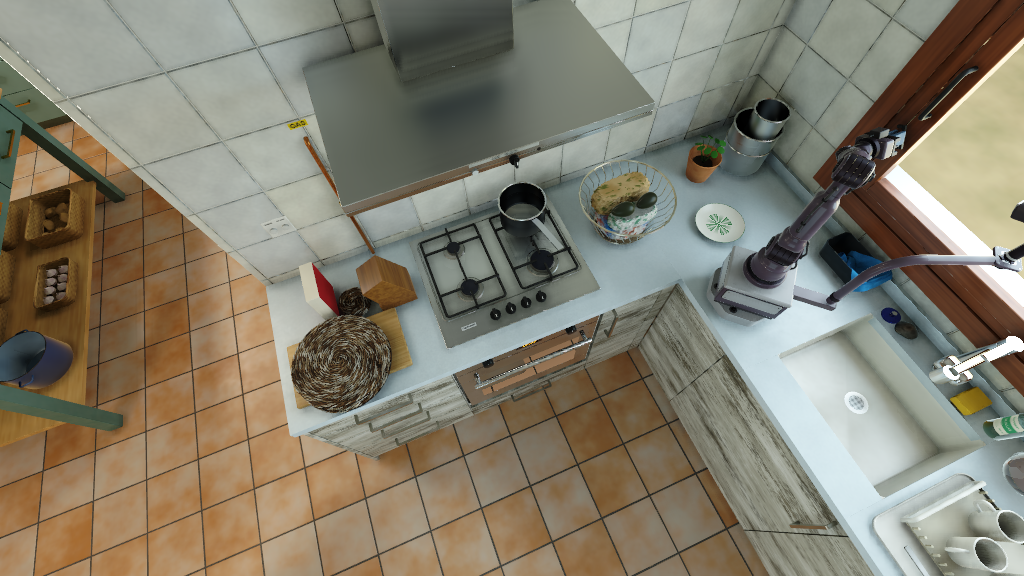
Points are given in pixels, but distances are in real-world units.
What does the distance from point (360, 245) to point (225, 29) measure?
86.0 cm

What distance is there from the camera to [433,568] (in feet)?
6.686

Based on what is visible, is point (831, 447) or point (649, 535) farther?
point (649, 535)

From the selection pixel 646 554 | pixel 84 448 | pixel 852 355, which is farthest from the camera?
pixel 84 448

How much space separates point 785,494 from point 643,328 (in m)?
0.844

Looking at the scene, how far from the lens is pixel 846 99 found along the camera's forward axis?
58.76 inches

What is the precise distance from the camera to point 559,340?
177.7 centimetres

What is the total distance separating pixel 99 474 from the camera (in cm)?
228.9

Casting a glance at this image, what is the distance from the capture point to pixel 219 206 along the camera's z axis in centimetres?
132.7

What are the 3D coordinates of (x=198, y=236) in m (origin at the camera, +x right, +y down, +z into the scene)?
(-2.111, -0.347, 2.968)

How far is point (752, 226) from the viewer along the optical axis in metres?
1.742

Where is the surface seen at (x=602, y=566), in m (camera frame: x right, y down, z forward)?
(0.413, 1.272, 2.014)

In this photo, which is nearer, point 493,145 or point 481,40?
point 493,145

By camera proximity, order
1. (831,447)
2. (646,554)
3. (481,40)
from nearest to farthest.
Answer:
(481,40) → (831,447) → (646,554)

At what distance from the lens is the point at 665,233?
1744 mm

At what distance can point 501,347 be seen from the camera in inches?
61.15

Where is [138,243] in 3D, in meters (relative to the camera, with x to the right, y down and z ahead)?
(-2.509, -0.299, 2.962)

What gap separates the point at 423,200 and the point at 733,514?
6.609ft

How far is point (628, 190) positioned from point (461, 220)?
669 mm

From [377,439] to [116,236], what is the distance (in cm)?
255.8

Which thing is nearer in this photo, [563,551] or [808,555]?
[808,555]

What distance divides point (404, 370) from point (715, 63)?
159.6cm

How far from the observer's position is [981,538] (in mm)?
1144
